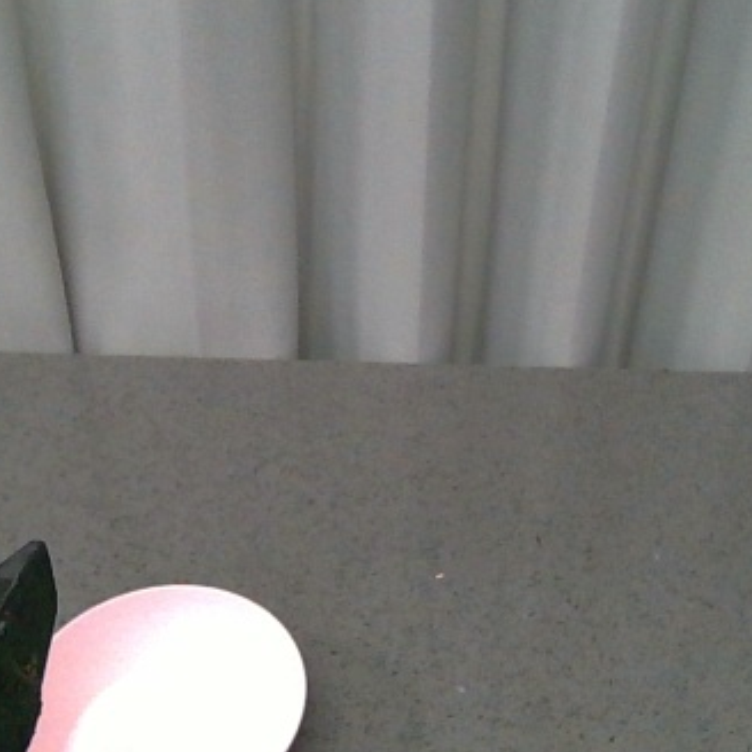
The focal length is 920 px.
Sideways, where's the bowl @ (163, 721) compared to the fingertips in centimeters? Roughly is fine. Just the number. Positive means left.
+9

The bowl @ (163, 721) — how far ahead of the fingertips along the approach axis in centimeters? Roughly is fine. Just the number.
21

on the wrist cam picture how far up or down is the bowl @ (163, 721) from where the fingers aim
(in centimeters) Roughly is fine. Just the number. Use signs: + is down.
+29

